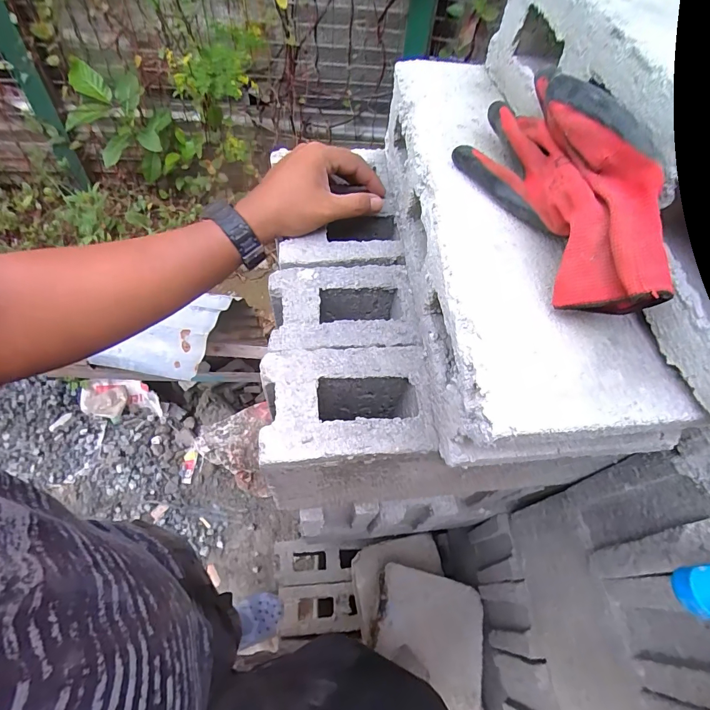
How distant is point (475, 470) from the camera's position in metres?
0.38

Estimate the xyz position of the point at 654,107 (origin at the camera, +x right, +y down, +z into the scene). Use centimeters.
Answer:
(17.4, -14.4, 22.4)

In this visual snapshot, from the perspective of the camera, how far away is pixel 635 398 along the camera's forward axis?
0.745ft

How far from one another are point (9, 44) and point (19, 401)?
3.523 feet

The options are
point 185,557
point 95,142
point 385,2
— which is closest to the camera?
point 185,557

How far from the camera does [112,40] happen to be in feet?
3.76

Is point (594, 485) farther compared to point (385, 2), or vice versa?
point (385, 2)

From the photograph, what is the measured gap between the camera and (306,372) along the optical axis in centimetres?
32.3

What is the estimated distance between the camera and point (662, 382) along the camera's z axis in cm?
23.4

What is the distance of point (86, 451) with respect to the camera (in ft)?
4.11

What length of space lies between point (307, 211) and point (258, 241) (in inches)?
2.32

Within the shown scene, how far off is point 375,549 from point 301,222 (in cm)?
73.5

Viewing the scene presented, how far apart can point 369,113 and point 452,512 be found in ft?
4.60

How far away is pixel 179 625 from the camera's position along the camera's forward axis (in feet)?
1.08

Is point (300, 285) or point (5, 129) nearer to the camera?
point (300, 285)

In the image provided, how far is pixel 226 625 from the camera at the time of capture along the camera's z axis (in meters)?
0.50

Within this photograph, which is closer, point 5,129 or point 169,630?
point 169,630

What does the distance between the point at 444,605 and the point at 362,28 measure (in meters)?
1.52

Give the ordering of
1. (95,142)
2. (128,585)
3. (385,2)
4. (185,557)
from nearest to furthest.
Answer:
(128,585), (185,557), (385,2), (95,142)

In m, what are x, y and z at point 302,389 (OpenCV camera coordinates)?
(-0.044, 0.028, 0.317)

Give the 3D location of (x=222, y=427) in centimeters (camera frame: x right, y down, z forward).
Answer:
(-44.2, 24.2, 128.5)

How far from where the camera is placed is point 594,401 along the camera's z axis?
0.735 feet

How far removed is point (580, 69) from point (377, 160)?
242 millimetres
